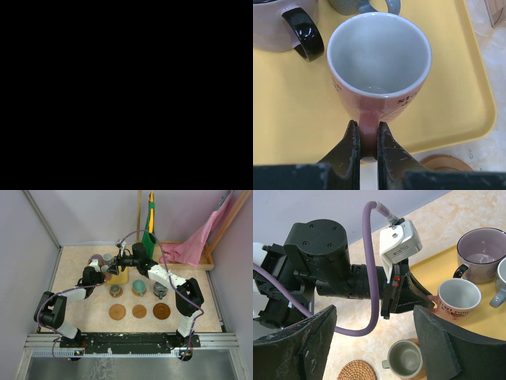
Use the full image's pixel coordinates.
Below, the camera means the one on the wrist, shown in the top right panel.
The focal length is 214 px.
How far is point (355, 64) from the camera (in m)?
0.175
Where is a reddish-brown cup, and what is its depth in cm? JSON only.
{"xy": [378, 50], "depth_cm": 17.1}
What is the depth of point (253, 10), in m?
0.136
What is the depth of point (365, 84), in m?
0.188
